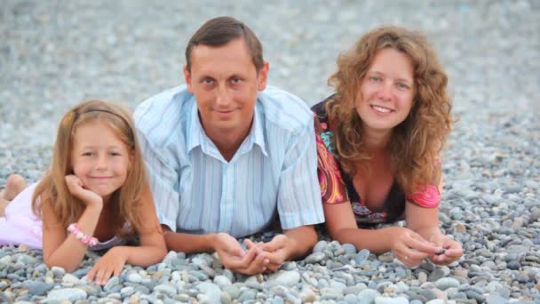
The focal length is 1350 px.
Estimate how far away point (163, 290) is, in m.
6.141
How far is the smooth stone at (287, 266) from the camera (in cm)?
700.0
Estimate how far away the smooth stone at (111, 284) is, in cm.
629.3
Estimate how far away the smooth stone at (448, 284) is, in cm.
663.7
